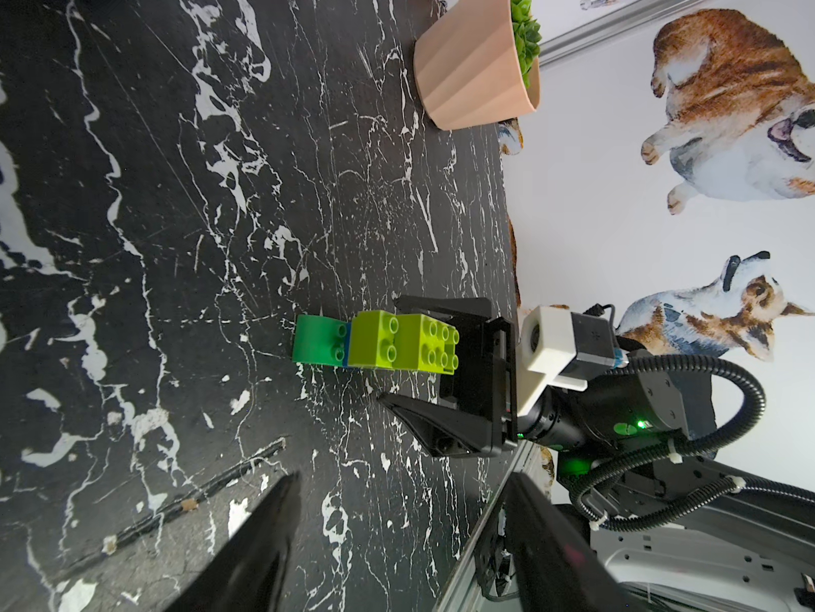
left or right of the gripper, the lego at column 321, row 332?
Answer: Left.
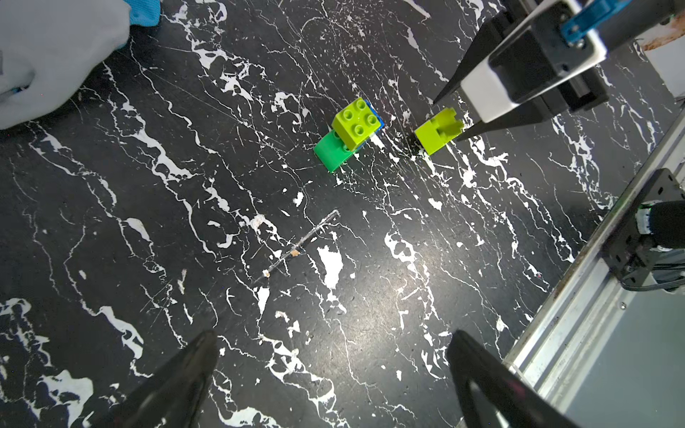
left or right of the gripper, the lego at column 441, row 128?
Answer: Right.
